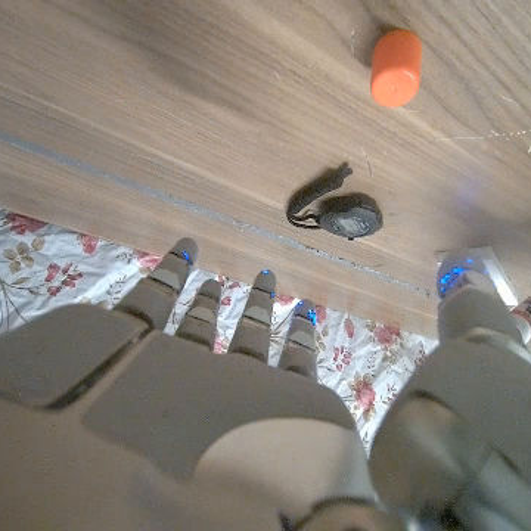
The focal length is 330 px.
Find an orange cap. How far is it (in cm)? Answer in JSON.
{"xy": [396, 53], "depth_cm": 17.4}
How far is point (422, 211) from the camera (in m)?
0.335
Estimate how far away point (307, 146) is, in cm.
27.6
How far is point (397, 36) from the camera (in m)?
0.176
